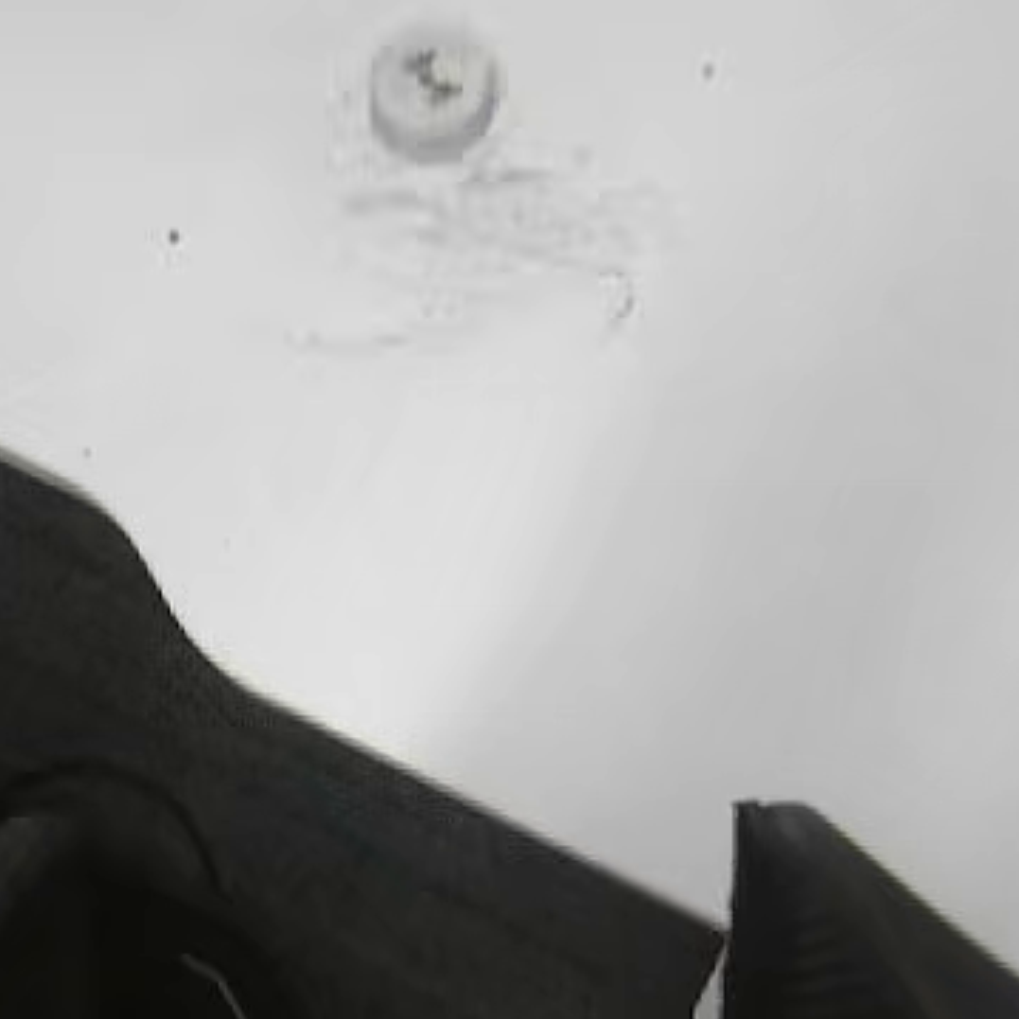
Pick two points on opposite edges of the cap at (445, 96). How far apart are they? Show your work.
Real size ≈ 3.1 cm
Endpoints: (370, 96), (498, 96)
Apparent size = 498 − 370 = 128 px
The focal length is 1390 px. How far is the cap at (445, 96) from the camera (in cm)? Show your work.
Depth = focal length × real size / apparent size = 1390 × 3.1 / 128 = 33.7 cm
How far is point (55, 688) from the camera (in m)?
1.105
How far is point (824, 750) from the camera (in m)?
0.306
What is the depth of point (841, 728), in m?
0.307
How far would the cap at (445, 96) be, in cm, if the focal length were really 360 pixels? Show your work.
Depth = focal length × real size / apparent size = 360 × 3.1 / 128 = 8.7 cm
